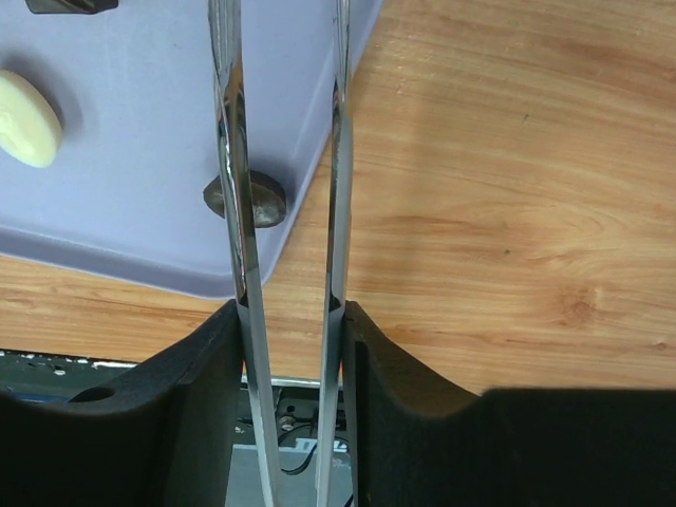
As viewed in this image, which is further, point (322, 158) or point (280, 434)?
point (280, 434)

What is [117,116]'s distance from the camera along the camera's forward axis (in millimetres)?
185

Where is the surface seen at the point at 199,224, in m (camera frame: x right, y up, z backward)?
(-0.071, 0.015, -0.228)

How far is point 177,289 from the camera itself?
0.815ft

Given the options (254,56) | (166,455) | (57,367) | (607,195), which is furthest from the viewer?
(57,367)

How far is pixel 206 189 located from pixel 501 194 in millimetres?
141

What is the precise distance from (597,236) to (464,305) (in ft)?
0.270

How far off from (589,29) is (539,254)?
0.392ft

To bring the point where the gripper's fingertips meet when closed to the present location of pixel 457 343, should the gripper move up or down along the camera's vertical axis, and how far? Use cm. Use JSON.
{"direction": "down", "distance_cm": 4.3}

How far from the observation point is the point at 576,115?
0.650ft

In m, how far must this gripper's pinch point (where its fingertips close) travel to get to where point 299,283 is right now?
0.120

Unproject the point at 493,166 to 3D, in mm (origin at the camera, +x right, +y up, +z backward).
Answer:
(72, 40, -214)

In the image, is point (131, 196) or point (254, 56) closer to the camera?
point (254, 56)

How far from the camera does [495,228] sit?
242 millimetres

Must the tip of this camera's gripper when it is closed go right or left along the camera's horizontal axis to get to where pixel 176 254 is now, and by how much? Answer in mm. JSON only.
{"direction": "left", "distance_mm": 73}

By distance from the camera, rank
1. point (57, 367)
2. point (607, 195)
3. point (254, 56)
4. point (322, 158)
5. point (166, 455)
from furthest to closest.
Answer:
1. point (57, 367)
2. point (607, 195)
3. point (322, 158)
4. point (254, 56)
5. point (166, 455)

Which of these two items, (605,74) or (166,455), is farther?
(605,74)

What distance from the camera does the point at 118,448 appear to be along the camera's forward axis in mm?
49

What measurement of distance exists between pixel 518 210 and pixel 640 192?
0.189ft

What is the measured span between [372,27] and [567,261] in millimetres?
178

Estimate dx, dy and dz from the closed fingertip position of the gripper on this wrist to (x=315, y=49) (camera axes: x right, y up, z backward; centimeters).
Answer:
(0.6, 9.6, -2.1)

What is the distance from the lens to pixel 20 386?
1.122 ft

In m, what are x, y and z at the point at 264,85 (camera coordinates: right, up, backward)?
(-0.029, 0.067, -0.179)

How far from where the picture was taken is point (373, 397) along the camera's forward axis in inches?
2.86

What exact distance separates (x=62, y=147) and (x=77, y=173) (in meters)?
0.014

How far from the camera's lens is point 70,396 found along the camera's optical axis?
0.356 meters

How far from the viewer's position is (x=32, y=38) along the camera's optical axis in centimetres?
16.1
